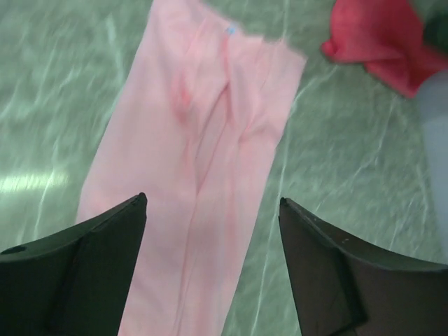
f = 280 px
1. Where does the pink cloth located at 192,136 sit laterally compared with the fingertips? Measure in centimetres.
Approximately 3.7 centimetres to the left.
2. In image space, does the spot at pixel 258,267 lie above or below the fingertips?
The spot at pixel 258,267 appears below the fingertips in the photo.
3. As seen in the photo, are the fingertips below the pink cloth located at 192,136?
Yes.
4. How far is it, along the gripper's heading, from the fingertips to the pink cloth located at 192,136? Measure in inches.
Around 7.1 inches to go.
